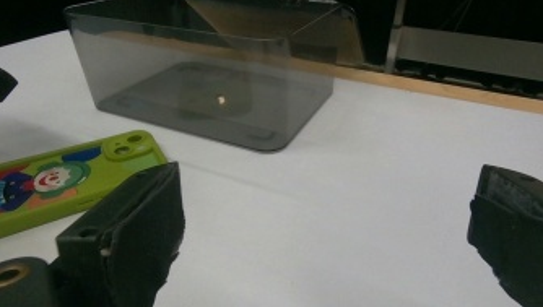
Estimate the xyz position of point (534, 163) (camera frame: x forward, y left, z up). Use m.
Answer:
(0.288, -0.224, -0.008)

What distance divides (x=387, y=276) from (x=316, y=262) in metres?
0.04

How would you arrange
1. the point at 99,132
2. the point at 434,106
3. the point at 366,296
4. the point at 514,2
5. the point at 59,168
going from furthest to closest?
the point at 514,2 → the point at 434,106 → the point at 99,132 → the point at 59,168 → the point at 366,296

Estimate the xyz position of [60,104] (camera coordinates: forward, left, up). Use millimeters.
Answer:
(394, 227, 52)

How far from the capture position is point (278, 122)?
0.29 m

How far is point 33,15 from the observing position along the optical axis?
106.9cm

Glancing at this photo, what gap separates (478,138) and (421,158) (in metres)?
0.07

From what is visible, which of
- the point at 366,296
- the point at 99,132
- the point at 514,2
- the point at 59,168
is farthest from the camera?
the point at 514,2

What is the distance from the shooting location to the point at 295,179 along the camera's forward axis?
27.7 centimetres

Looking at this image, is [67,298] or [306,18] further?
[306,18]

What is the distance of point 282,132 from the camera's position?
29.9 cm

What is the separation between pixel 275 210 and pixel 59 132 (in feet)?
0.76

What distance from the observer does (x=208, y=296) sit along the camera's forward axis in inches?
7.53

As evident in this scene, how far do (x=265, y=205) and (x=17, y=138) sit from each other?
0.25m

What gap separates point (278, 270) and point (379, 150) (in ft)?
0.51

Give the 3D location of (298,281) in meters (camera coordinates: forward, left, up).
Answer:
(0.197, -0.015, -0.073)

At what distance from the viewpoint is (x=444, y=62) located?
1.60 metres

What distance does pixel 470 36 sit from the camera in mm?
1505

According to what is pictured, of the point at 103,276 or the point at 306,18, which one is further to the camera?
the point at 306,18

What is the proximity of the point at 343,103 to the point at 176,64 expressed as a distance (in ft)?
0.60

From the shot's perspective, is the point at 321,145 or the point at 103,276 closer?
the point at 103,276

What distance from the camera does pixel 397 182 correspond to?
0.27 metres

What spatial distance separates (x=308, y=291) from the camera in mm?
191
